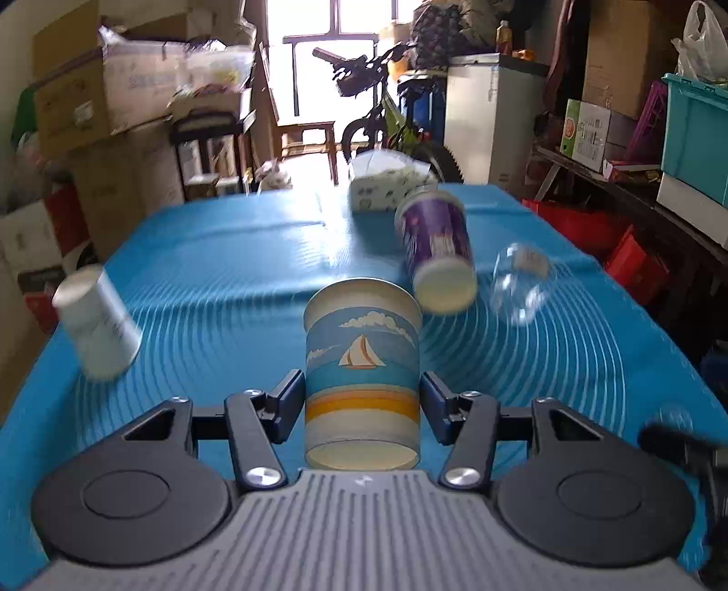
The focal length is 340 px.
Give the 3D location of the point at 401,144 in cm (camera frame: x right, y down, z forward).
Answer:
(12.2, -51.0, 104.1)

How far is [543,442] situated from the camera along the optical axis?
2.68 inches

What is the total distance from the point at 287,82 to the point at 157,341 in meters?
2.961

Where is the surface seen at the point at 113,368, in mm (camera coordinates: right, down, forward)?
(-216, 60, 228)

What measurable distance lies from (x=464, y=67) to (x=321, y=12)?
1.730m

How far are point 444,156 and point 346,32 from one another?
251.5 cm

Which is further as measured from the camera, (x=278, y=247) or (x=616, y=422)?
(x=278, y=247)

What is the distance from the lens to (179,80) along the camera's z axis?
25.59 inches

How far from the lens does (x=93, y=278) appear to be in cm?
21.3

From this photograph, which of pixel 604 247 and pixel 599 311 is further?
pixel 604 247

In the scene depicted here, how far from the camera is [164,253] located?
40.7 centimetres

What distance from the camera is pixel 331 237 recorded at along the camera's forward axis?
1.400 ft

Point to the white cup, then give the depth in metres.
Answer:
(98, 323), 0.211 metres

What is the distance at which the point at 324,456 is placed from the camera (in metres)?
0.117

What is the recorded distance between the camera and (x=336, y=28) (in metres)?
2.241

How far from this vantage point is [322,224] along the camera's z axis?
18.18 inches

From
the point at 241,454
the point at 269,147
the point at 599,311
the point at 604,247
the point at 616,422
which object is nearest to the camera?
the point at 241,454

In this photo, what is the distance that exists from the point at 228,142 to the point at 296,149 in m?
1.171
